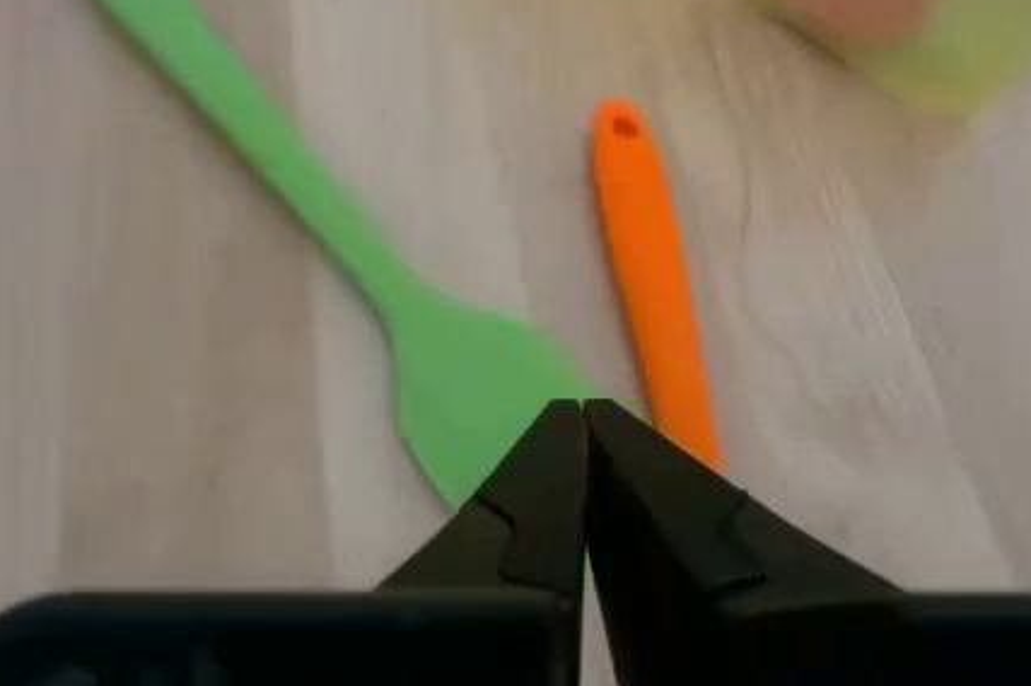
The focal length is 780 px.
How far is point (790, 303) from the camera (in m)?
0.18
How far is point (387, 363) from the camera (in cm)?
16.0
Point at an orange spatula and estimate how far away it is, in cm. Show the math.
Pixel: (653, 288)
Edge pixels: (618, 296), (686, 281)
Size in the image = sqrt((686 - 618)**2 + (296 - 281)**2) = 70 px
Real size ~ 1.6 cm
Depth = focal length * real size / size in the image = 780 * 1.6 / 70 = 17.8 cm
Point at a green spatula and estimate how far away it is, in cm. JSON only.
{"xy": [329, 245], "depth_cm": 16.7}
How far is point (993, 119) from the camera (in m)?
0.22
